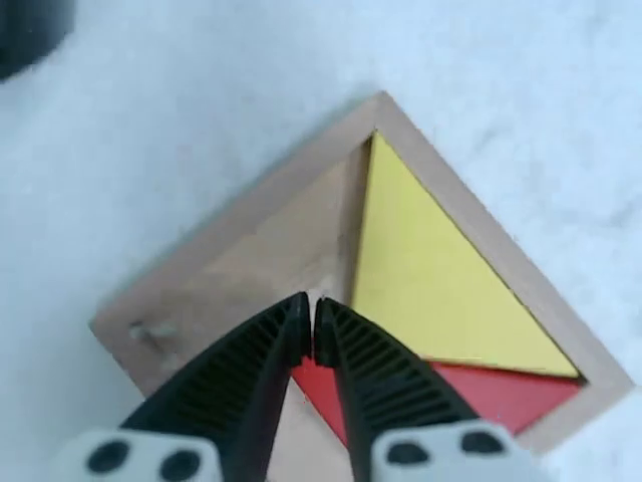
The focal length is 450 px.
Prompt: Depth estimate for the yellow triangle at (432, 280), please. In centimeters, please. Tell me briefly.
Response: 15.6 cm.

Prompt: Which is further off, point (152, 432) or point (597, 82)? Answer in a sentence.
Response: Point (597, 82), it's more distant.

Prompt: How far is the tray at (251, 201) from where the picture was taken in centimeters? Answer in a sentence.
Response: Its depth is about 16.1 cm.

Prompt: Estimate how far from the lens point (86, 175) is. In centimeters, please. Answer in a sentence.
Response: It's 16.8 cm away.

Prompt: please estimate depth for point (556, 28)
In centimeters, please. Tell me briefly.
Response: Roughly 16.2 cm.

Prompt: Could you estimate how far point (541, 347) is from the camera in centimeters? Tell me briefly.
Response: 15.5 cm from the camera.

